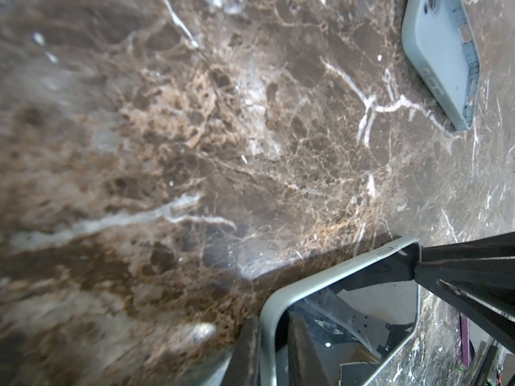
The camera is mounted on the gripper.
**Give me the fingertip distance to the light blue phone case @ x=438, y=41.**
24.3cm

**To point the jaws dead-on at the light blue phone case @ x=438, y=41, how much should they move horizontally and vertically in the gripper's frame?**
14.1cm to the right, then 11.5cm up

